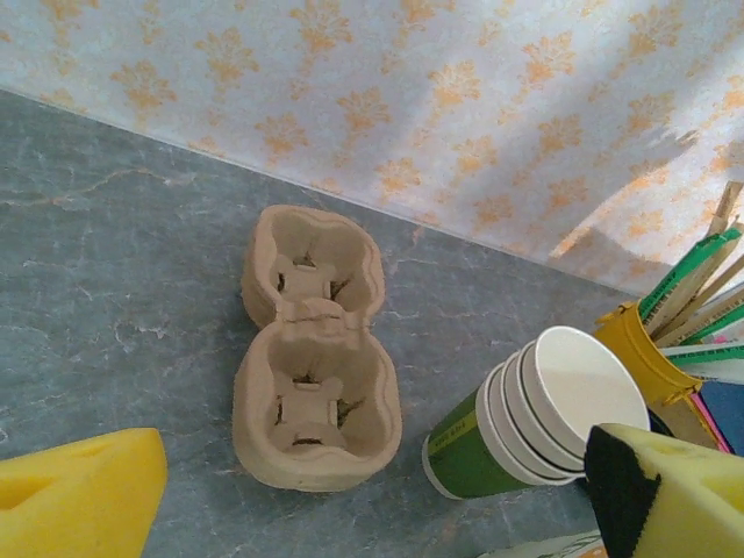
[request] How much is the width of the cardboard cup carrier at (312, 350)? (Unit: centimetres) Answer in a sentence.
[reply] The physical width of the cardboard cup carrier at (312, 350) comes out to 9.7 centimetres.
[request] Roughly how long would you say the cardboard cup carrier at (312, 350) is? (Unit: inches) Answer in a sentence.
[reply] The true length of the cardboard cup carrier at (312, 350), not its pixel size, is 8.5 inches.
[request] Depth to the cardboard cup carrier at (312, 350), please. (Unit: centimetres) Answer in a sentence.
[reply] Looking through the camera, the cardboard cup carrier at (312, 350) is about 32.4 centimetres away.
